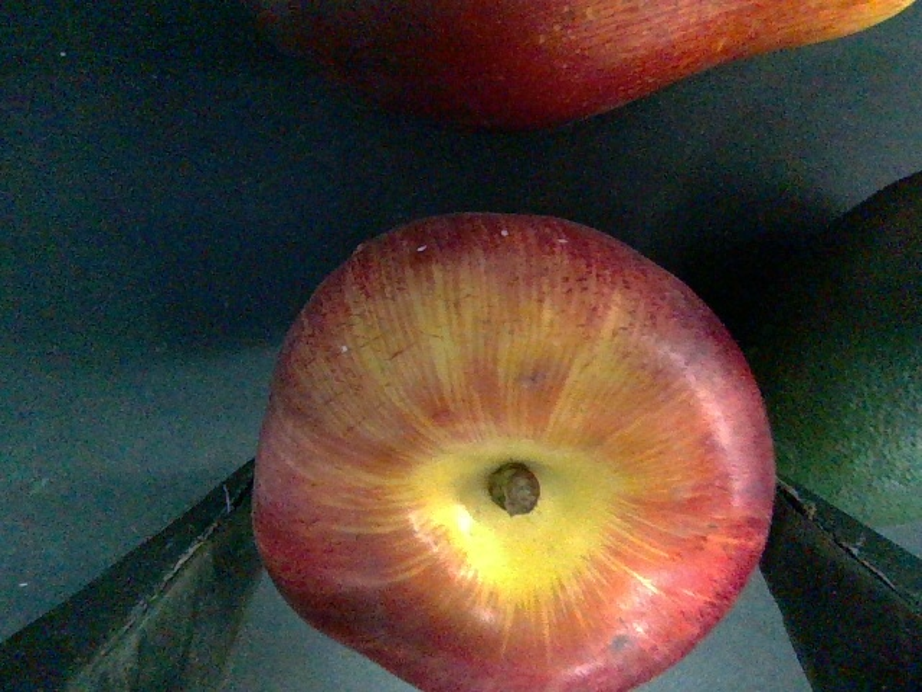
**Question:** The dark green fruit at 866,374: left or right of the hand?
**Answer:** Hmm, right.

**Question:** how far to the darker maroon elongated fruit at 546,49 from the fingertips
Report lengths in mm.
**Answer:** Looks like 67 mm.

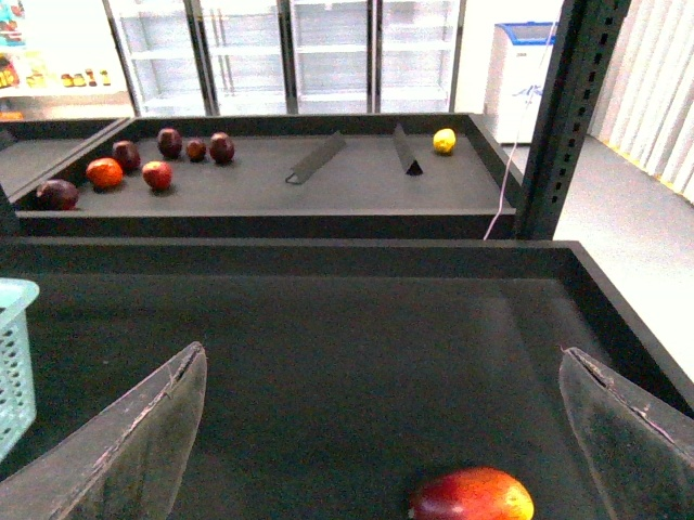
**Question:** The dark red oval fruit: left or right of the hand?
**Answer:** Hmm, right.

